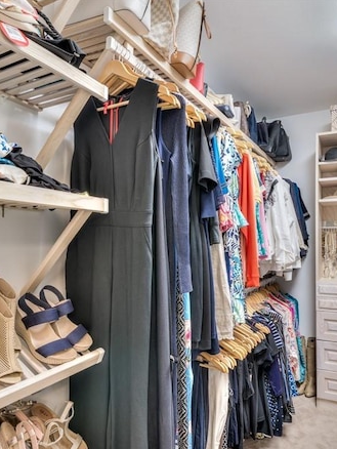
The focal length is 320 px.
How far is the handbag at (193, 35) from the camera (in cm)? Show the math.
Endpoints: (199, 0), (184, 78)
Actual span ≈ 35.4 cm
Span in pixels = √((199 − 184)² + (78 − 0)²) = 79 px
Depth = focal length × actual span / span in pixels = 320 × 35.4 / 79 = 143.4 cm
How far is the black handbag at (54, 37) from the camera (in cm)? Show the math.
Endpoints: (25, 32), (80, 66)
Actual span ≈ 16.1 cm
Span in pixels = √((80 − 25)² + (66 − 32)²) = 65 px
Depth = focal length × actual span / span in pixels = 320 × 16.1 / 65 = 79.3 cm
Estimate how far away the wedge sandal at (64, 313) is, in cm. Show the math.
Endpoints: (45, 285), (83, 353)
Actual span ≈ 24.4 cm
Span in pixels = √((83 − 45)² + (353 − 285)²) = 78 px
Depth = focal length × actual span / span in pixels = 320 × 24.4 / 78 = 100.1 cm
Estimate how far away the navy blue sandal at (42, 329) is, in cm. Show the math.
Endpoints: (24, 294), (59, 365)
Actual span ≈ 23.0 cm
Span in pixels = √((59 − 24)² + (365 − 294)²) = 79 px
Depth = focal length × actual span / span in pixels = 320 × 23.0 / 79 = 93.2 cm
